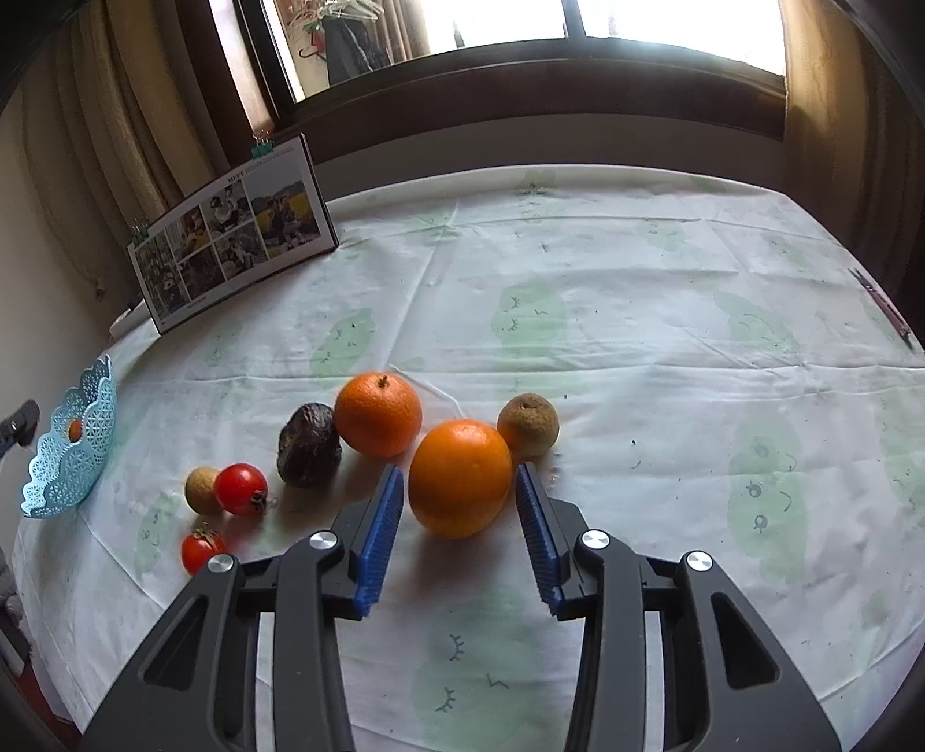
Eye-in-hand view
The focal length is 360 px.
The orange @ x=461, y=471 is approximately 3 cm in width.
Of the small tan round fruit @ x=528, y=421 and the orange @ x=461, y=471, the more distant from the viewpoint is the small tan round fruit.
